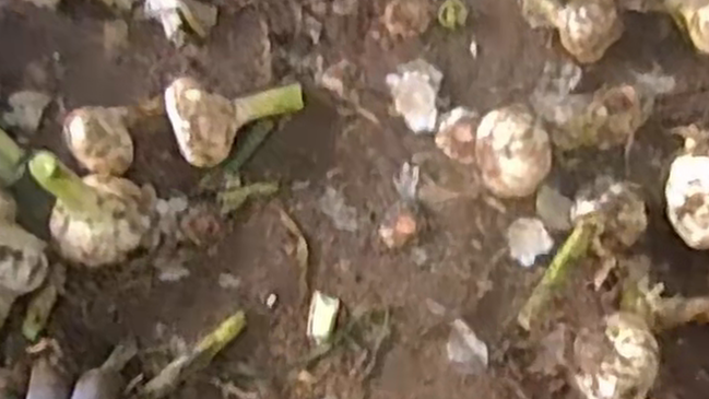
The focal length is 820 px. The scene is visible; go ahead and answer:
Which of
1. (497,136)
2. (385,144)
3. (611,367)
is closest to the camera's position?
(611,367)

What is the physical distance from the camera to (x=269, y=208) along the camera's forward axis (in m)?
0.58

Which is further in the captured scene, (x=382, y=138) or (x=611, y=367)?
(x=382, y=138)

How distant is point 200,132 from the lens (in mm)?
542

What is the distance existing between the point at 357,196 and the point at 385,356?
0.12 m

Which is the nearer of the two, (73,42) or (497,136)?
(497,136)

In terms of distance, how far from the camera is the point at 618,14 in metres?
0.58

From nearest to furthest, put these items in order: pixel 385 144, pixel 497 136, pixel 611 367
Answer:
1. pixel 611 367
2. pixel 497 136
3. pixel 385 144

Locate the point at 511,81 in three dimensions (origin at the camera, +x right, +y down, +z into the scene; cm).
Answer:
(11.4, -8.4, 59.8)

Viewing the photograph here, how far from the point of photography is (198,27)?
613 mm

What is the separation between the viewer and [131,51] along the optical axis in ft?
2.06

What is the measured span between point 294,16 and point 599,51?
0.722 ft

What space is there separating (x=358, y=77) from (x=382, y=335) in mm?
189

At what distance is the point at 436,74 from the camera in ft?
1.95

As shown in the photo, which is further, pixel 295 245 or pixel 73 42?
pixel 73 42

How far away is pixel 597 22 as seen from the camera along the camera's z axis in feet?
1.86

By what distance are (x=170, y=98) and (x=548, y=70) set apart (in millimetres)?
266

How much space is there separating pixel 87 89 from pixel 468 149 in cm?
27.9

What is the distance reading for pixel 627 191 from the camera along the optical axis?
52.4 centimetres

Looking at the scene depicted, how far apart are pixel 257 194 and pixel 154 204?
7.0 cm

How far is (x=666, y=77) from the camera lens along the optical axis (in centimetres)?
58.7

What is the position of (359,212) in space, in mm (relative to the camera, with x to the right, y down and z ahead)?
(4, 10, 578)

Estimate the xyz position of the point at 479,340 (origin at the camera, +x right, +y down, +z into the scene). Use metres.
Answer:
(0.082, 0.092, 0.529)
